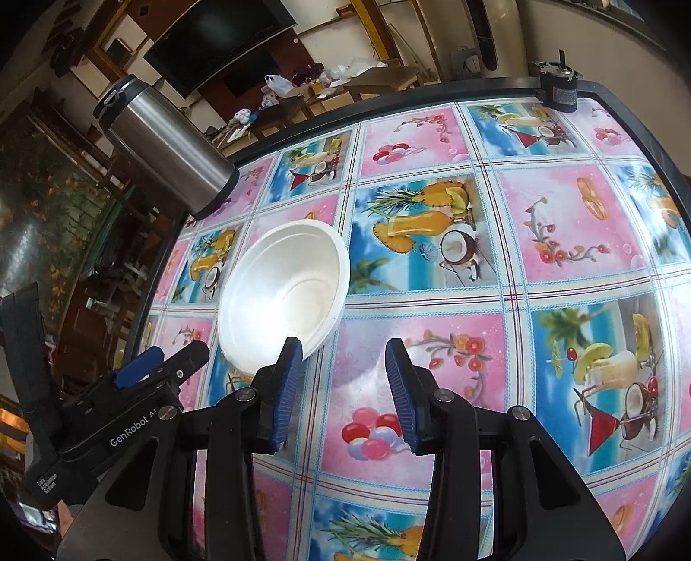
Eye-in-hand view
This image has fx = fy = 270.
viewer distance to the point at column 315, row 143: 37.5 centimeters.
less depth (the point at column 355, row 272 vs the point at column 115, row 313): The point at column 355, row 272.
viewer distance to the point at column 319, row 130: 39.4 centimeters.
the point at column 223, row 243 depth (from camera): 35.5 centimeters.
the point at column 335, row 452 distance from viewpoint: 16.7 centimeters.
